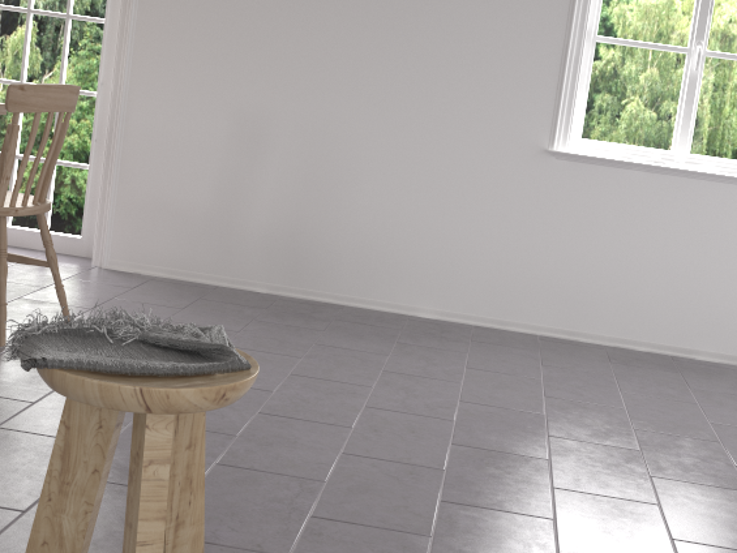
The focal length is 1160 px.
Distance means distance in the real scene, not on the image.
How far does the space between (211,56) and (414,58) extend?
947mm

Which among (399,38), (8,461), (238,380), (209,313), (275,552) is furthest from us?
(399,38)

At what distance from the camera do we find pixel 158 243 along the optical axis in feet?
18.2

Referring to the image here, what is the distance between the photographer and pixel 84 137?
573 cm

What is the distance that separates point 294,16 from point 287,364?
184 centimetres

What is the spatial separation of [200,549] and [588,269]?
318 cm

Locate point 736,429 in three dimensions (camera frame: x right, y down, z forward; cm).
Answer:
(133, 55, 416)

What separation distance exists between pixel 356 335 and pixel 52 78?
2110 millimetres

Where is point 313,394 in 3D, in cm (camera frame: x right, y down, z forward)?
(-18, 39, 392)

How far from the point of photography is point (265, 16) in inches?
209

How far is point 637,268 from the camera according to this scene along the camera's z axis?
527 centimetres

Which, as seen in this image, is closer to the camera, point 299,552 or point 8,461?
point 299,552

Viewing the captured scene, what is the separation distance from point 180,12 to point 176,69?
266 millimetres

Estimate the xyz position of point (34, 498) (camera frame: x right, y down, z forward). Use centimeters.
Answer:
(-77, 51, 276)

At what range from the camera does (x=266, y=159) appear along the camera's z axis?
541 centimetres

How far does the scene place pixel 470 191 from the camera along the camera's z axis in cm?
532

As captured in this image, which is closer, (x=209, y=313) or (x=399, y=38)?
(x=209, y=313)

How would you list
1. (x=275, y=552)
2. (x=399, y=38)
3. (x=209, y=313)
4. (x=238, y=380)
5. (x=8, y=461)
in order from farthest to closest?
(x=399, y=38) → (x=209, y=313) → (x=8, y=461) → (x=275, y=552) → (x=238, y=380)

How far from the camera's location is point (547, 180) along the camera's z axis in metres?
5.26

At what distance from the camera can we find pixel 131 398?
2.09 m

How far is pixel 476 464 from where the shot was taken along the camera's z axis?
3409mm

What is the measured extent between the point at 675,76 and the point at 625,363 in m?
1.38
